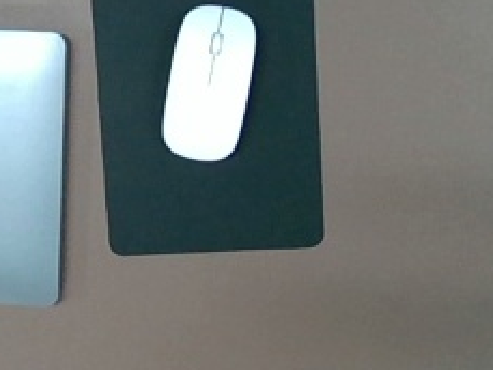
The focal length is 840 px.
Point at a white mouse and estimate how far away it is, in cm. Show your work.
Position in the image: (214, 50)
Edge pixels: (196, 160), (222, 8)
Size in the image = √((222 - 196)² + (160 - 8)²) = 154 px
Actual size ≈ 11.3 cm
Depth = focal length × actual size / size in the image = 840 × 11.3 / 154 = 61.6 cm
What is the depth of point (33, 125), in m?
0.63
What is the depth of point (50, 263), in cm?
64.7
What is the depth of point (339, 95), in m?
0.62
